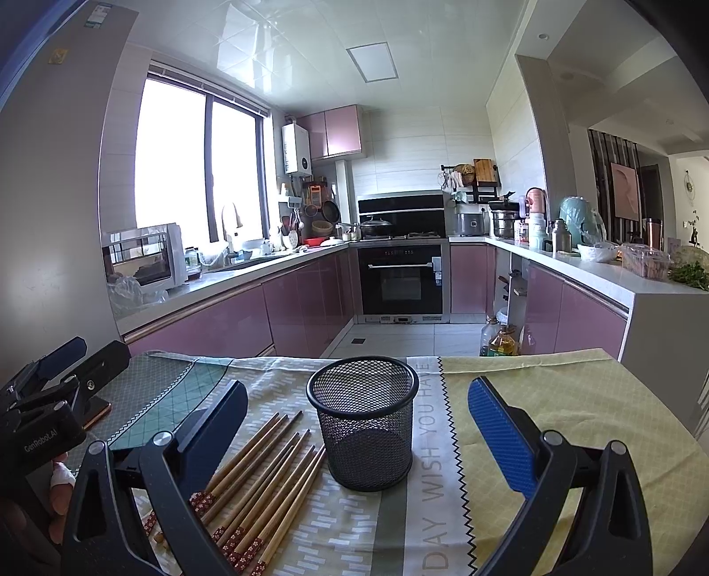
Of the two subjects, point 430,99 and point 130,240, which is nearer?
point 130,240

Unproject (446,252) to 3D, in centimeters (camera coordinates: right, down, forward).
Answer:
(77.9, -47.4, 224.8)

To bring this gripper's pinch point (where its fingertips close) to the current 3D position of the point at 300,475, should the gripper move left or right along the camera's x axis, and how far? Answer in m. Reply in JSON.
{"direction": "left", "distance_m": 0.055}

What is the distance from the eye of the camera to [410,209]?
8.590 ft

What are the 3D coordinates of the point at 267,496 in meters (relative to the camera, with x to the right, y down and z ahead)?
(-0.080, 0.171, 0.193)

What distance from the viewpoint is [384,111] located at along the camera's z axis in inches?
96.31

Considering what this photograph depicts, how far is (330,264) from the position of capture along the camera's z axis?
7.031 ft

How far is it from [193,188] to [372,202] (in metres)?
1.80

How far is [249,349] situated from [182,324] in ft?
1.28

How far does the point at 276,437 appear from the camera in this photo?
272 mm

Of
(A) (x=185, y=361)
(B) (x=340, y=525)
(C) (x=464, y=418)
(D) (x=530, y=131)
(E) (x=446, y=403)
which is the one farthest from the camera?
(D) (x=530, y=131)

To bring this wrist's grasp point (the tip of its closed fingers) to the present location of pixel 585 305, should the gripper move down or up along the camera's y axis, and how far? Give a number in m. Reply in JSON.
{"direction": "up", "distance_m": 0.041}

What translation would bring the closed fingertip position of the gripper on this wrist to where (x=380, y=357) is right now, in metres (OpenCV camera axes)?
(0.021, 0.009, 0.113)

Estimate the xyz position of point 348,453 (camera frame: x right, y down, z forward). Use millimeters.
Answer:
(-6, 115, 193)

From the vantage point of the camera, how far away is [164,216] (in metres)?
1.26

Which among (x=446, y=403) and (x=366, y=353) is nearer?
(x=446, y=403)

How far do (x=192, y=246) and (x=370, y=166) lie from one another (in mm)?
2057

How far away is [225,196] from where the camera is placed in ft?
5.99

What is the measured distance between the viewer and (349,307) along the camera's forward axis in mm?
2614

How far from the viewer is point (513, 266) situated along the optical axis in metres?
1.51

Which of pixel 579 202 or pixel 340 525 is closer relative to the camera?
pixel 340 525

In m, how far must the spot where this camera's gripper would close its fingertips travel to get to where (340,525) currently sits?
0.14

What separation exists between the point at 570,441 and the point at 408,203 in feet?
8.90

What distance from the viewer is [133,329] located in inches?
22.13

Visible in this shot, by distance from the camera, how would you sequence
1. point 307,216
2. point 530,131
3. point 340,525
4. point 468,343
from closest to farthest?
point 340,525
point 530,131
point 468,343
point 307,216

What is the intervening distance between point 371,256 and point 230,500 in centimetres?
235.7

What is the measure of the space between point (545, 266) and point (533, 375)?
34.10 inches
